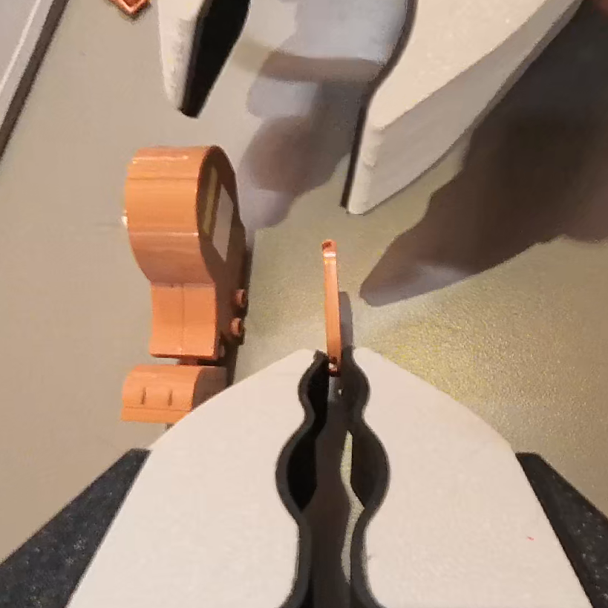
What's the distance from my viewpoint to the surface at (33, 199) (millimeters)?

189

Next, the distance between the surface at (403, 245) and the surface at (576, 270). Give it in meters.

0.045

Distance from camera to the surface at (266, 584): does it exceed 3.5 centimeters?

yes

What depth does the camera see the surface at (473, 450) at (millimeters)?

91

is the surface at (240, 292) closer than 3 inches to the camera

no

